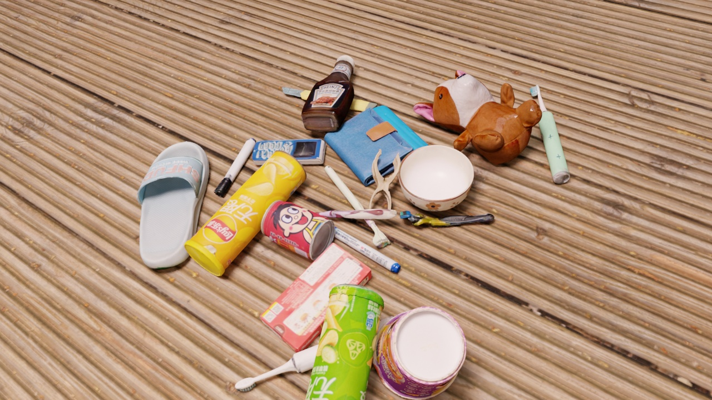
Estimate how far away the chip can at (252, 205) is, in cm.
79.4
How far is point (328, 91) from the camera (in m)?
0.92
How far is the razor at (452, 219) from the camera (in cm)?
77.6
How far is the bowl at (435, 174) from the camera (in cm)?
79.3
